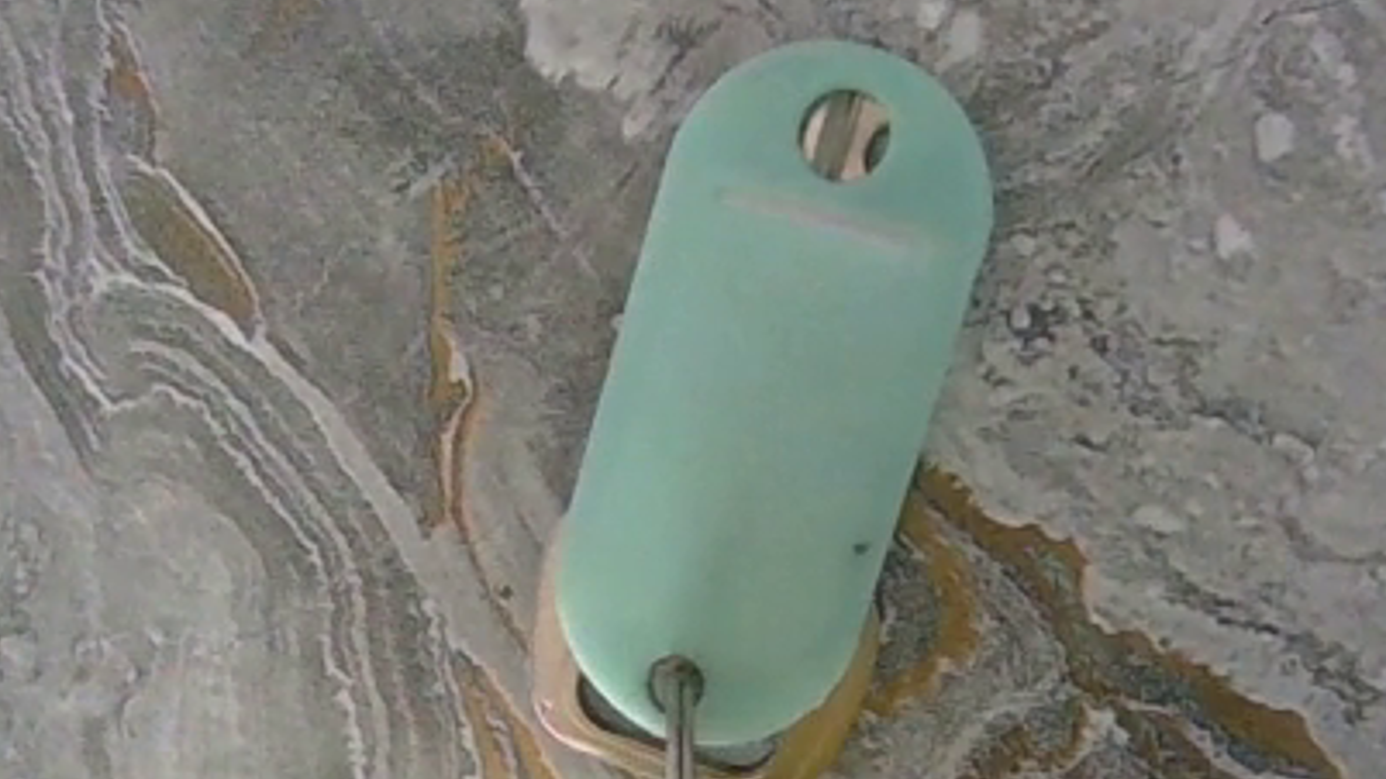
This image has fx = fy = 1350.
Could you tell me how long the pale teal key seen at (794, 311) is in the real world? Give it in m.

0.044 metres

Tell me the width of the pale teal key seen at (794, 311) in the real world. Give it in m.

0.022 metres

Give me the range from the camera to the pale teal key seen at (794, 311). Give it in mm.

91 millimetres

